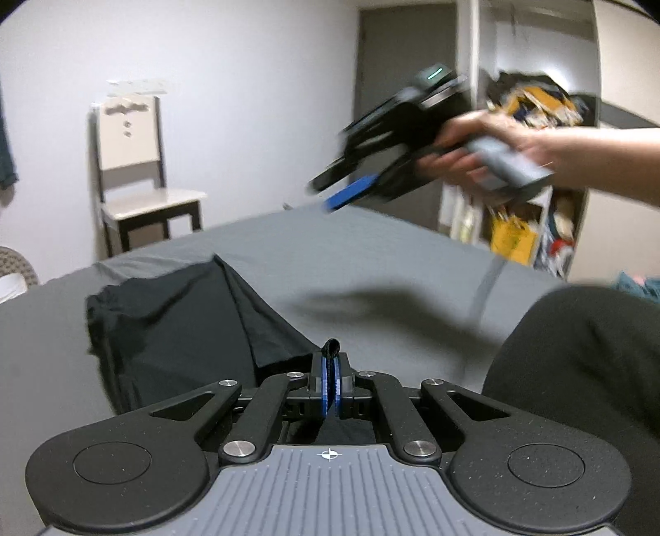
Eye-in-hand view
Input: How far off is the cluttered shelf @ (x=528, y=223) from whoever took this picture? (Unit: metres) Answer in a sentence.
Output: It's roughly 2.21 m from the lens.
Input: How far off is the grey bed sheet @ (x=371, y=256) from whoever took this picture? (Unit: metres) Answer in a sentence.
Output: It's roughly 0.57 m from the lens.
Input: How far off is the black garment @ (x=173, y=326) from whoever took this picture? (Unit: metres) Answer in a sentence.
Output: It's roughly 0.33 m from the lens.
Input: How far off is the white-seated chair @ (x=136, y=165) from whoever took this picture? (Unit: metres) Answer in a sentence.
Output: It's roughly 1.24 m from the lens.
